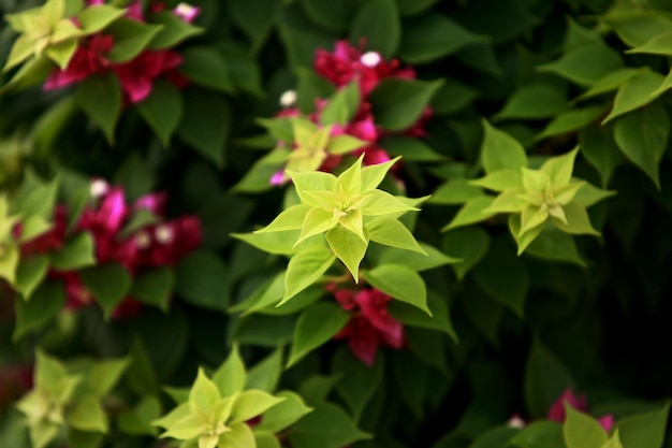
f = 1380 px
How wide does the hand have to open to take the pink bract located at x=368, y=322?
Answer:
It measures about 3.3 centimetres.
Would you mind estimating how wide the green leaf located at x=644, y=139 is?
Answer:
I'd put it at 3.0 centimetres.
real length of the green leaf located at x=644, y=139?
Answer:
I make the green leaf located at x=644, y=139 about 4.5 centimetres.
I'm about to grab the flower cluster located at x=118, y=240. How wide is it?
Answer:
I'd say 11.7 centimetres.
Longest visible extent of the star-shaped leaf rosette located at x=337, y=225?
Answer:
About 8.5 centimetres, I think.
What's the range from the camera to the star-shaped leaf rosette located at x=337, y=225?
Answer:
The depth is 69.7 centimetres.
